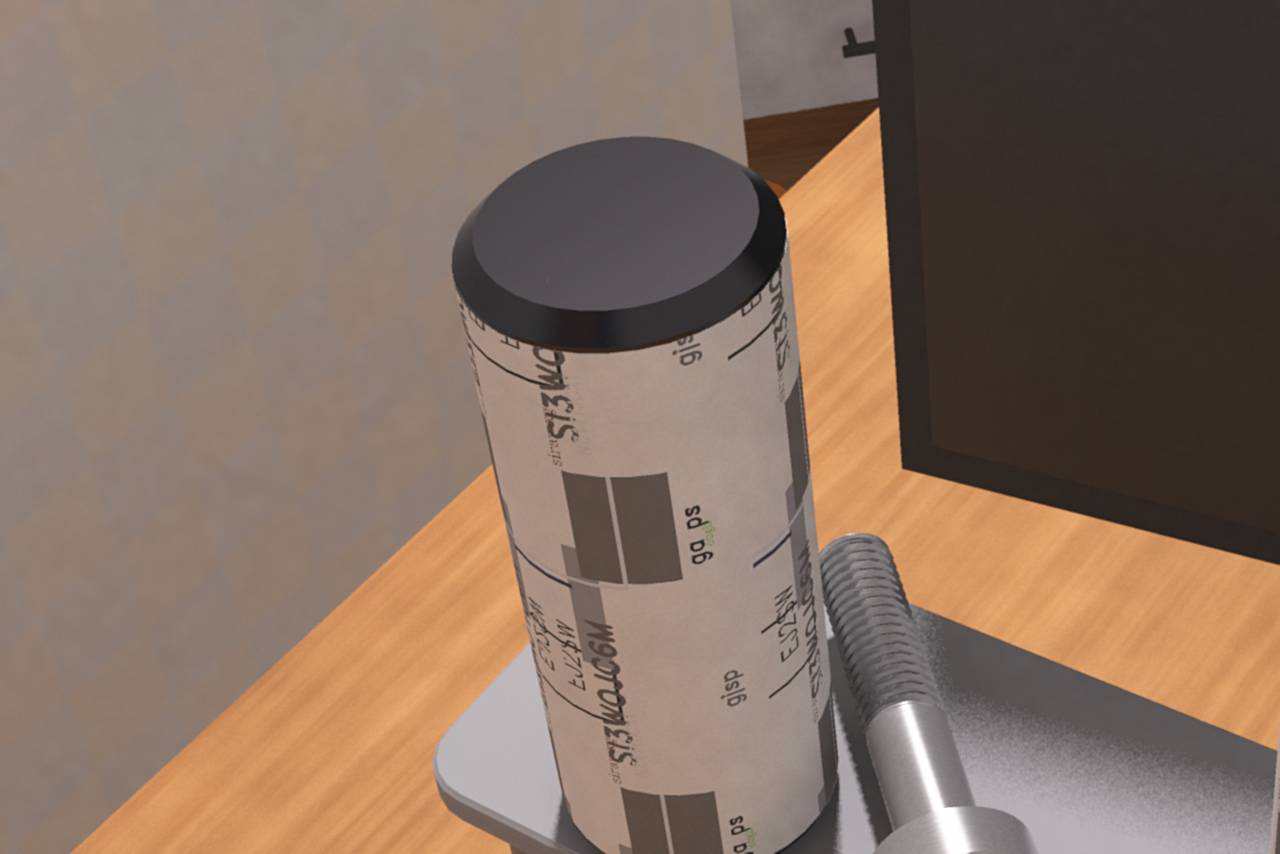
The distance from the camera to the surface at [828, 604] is 48.0cm.
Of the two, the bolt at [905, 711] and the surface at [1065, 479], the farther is the surface at [1065, 479].
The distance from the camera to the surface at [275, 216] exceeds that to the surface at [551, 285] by 68.6cm.
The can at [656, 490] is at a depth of 38.5cm.
